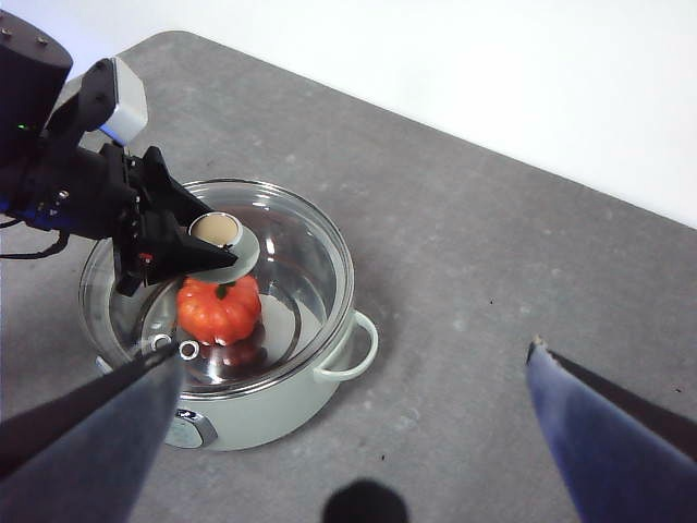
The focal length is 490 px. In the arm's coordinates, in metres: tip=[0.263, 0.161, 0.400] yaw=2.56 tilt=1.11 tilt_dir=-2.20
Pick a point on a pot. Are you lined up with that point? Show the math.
Pot: at (273, 409)
Spot straight below the gripper: below the picture
Error right in the picture ~ -0.040 m
Error up in the picture ~ 0.115 m
Picture right, in the arm's axes = (cos(yaw), sin(yaw)) = (cos(2.56), sin(2.56)) = (-0.836, 0.549)
Picture up, in the arm's axes = (-sin(yaw), cos(yaw)) = (-0.549, -0.836)
Move = error right * picture right + error up * picture up = -0.040 * (-0.836, 0.549) + 0.115 * (-0.549, -0.836) = (-0.030, -0.118) m
New position = tip + move = (0.263, 0.161) + (-0.030, -0.118) = (0.233, 0.043) m
Distance to move = sqrt((-0.030)**2 + (-0.118)**2) = 0.122 m
Lined up (within 0.02 m)? 0.122 >= 0.02, so no
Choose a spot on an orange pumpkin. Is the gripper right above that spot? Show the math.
Orange pumpkin: at (219, 308)
Spot straight below the gripper: below the picture
Error right in the picture ~ -0.100 m
Error up in the picture ~ 0.206 m
Picture right, in the arm's axes = (cos(yaw), sin(yaw)) = (cos(2.56), sin(2.56)) = (-0.836, 0.549)
Picture up, in the arm's axes = (-sin(yaw), cos(yaw)) = (-0.549, -0.836)
Move = error right * picture right + error up * picture up = -0.100 * (-0.836, 0.549) + 0.206 * (-0.549, -0.836) = (-0.029, -0.227) m
New position = tip + move = (0.263, 0.161) + (-0.029, -0.227) = (0.234, -0.066) m
Distance to move = sqrt((-0.029)**2 + (-0.227)**2) = 0.229 m
Lined up (within 0.02 m)? 0.229 >= 0.02, so no
